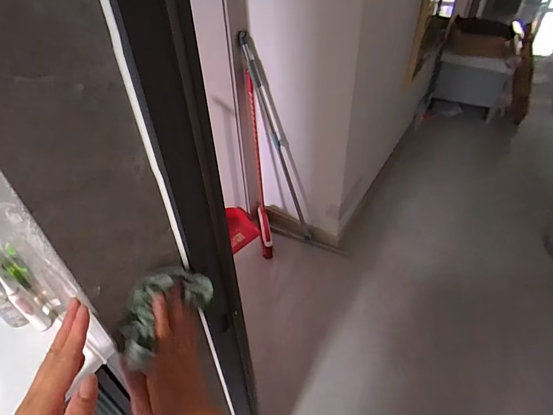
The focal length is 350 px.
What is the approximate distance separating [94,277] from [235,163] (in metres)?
1.433

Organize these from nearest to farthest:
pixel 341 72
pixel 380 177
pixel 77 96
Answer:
pixel 77 96
pixel 341 72
pixel 380 177

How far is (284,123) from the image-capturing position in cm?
150.2

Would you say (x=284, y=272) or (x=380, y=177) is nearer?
(x=284, y=272)

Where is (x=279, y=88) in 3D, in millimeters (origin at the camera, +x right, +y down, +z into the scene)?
(10, -495, 1403)

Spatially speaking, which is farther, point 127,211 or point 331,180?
point 331,180

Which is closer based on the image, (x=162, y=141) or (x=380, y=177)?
(x=162, y=141)

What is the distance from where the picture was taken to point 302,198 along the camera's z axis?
1718mm

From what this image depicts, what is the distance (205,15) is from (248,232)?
1.064 m

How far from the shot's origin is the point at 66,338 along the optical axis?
0.986 ft

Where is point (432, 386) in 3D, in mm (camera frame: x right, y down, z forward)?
(574, 664, 1426)

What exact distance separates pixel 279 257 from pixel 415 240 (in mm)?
712

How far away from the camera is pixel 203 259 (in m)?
0.418

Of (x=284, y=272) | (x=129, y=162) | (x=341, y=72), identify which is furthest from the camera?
(x=284, y=272)

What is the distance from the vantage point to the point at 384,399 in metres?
1.450

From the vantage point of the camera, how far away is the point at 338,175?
5.004 feet

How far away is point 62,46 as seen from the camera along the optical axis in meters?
0.200

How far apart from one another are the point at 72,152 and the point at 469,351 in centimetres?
155.1

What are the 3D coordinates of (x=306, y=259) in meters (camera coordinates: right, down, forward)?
(0.145, 0.260, 1.821)

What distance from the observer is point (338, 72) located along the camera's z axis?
4.015ft

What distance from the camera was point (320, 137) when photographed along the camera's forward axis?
57.41 inches

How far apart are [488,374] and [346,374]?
494mm

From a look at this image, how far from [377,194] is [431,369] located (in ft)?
2.940
